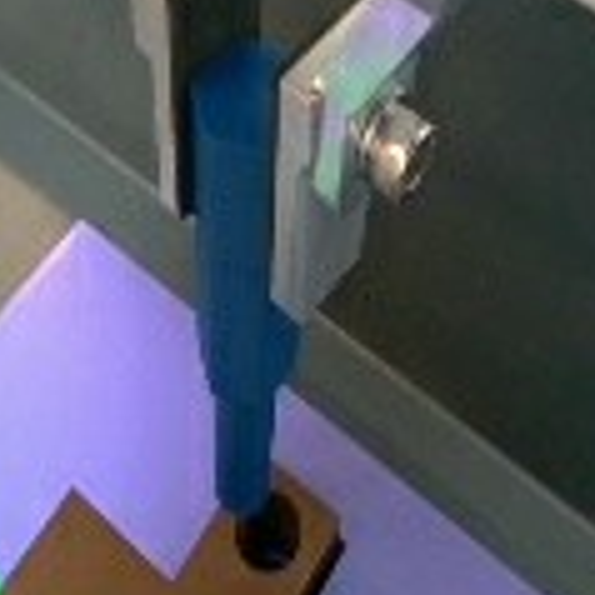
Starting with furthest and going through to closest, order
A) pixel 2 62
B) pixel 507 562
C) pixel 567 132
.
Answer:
pixel 2 62, pixel 507 562, pixel 567 132

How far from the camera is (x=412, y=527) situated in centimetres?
23.2

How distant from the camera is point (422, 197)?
289mm

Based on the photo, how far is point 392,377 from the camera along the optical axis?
0.322 m

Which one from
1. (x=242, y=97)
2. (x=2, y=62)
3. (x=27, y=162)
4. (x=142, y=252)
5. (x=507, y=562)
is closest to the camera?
(x=242, y=97)

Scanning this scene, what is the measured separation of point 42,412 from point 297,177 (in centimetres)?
15.5

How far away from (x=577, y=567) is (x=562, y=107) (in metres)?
0.123

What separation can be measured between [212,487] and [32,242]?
6.30 inches

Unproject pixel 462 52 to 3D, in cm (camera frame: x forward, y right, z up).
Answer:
(26.2, 5.2, 5.9)

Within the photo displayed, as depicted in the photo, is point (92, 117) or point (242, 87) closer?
point (242, 87)

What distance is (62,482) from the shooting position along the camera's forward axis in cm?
23.3

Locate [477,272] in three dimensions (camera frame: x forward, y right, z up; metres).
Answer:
(0.287, 0.063, 0.006)

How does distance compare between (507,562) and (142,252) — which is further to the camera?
(142,252)

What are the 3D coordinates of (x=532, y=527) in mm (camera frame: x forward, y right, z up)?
(293, 86, -64)

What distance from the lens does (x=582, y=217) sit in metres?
0.260

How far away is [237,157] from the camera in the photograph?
130 mm

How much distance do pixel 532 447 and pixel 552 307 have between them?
0.046 meters

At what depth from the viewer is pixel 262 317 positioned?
0.151 metres

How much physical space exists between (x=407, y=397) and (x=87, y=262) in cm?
13.2

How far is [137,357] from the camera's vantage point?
0.839 feet

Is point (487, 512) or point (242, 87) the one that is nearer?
point (242, 87)

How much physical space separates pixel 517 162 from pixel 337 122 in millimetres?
167

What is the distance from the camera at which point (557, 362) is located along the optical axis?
0.924 feet
